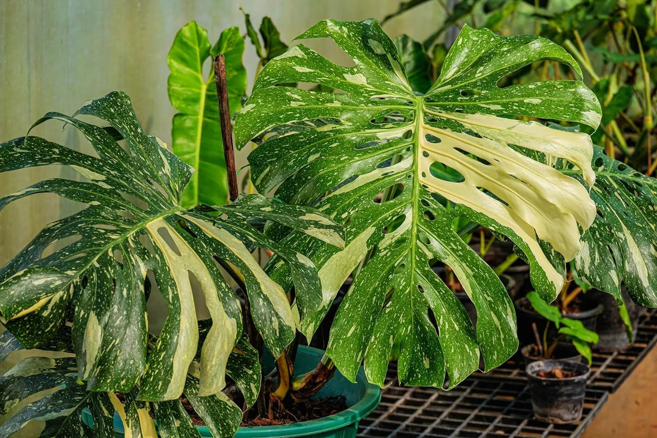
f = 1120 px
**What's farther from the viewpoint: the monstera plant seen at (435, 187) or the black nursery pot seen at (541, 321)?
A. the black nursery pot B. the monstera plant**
A

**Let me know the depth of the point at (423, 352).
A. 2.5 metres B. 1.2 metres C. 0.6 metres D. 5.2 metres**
B

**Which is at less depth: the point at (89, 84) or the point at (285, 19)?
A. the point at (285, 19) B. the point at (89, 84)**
B

